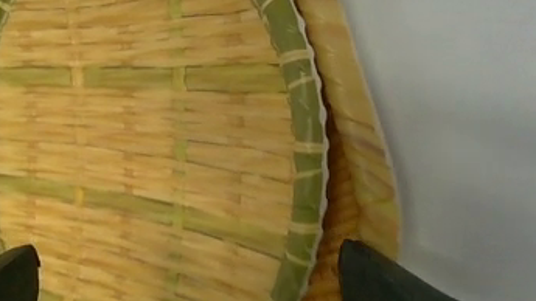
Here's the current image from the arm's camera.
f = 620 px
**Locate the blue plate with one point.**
No blue plate in view, so I can't say.

